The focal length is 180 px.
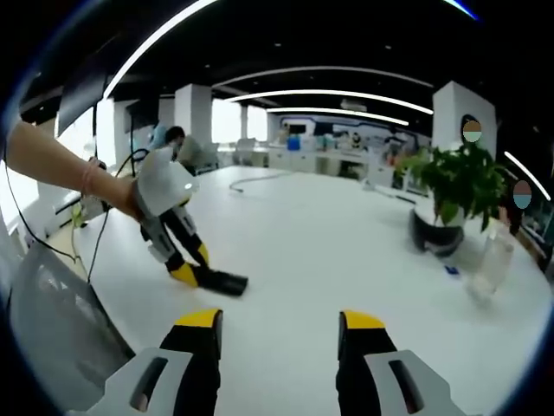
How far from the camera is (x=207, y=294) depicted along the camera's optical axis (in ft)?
0.83

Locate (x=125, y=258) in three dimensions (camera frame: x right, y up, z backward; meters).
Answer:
(-0.345, -0.080, -0.300)

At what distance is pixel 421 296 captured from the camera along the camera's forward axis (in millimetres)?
232

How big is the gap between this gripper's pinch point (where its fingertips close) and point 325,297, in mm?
154

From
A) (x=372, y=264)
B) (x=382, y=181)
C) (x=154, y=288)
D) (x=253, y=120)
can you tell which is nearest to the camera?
(x=154, y=288)

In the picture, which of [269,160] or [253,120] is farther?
[253,120]

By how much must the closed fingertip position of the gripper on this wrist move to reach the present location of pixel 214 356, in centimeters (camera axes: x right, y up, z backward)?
(-4.0, -0.5, 6.4)

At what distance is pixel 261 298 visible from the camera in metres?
0.26

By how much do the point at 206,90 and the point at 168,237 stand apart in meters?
4.32

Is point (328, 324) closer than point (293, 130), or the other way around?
point (328, 324)

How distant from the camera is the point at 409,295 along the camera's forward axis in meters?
0.24

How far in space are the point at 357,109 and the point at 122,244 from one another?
5742 mm

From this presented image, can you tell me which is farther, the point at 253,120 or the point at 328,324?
the point at 253,120

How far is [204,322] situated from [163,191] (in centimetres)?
16.3

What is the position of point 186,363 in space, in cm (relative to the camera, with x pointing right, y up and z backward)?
(-3.7, -5.6, -5.0)

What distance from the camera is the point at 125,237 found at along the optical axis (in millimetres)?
379

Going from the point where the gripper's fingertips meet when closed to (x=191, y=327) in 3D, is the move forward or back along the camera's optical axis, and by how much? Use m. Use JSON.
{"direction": "back", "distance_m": 0.050}

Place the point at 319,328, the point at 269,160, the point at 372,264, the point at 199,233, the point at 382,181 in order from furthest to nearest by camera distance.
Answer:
1. the point at 269,160
2. the point at 382,181
3. the point at 199,233
4. the point at 372,264
5. the point at 319,328

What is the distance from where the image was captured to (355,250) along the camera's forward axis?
37.2cm

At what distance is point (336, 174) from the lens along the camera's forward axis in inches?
161.53

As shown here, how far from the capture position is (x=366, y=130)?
4144 mm

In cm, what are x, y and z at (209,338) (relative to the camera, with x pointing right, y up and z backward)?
(-3.4, -5.6, -7.2)

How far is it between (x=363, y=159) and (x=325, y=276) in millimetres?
2603

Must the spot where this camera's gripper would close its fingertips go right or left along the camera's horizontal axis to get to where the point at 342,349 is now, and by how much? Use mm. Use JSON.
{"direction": "right", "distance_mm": 20}

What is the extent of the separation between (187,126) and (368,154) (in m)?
3.59

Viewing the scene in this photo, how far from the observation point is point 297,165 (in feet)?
8.71

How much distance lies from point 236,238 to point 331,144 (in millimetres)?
3953
